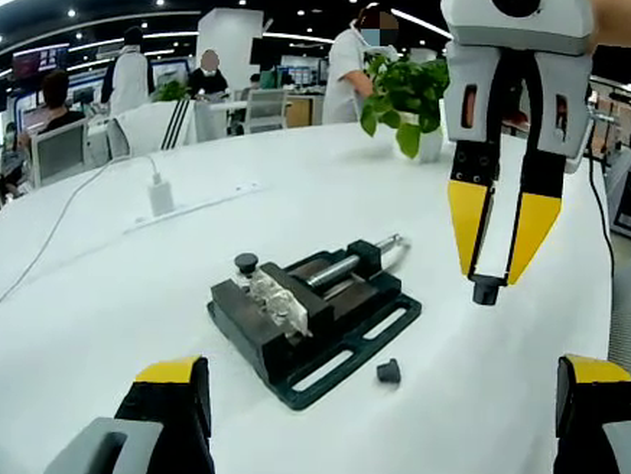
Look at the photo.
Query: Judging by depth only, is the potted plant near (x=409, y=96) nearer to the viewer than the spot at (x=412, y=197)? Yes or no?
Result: no
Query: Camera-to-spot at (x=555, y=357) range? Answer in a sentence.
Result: Looking through the camera, the spot at (x=555, y=357) is about 18.6 cm away.
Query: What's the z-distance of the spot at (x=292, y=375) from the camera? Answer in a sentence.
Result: The spot at (x=292, y=375) appears at a camera distance of 20.1 cm.
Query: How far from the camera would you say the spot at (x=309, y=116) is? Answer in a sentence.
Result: The spot at (x=309, y=116) has a depth from the camera of 420.6 cm.
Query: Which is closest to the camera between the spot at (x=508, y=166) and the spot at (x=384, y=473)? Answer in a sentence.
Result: In this photo, of the spot at (x=508, y=166) and the spot at (x=384, y=473), the one closer to the camera is the spot at (x=384, y=473).
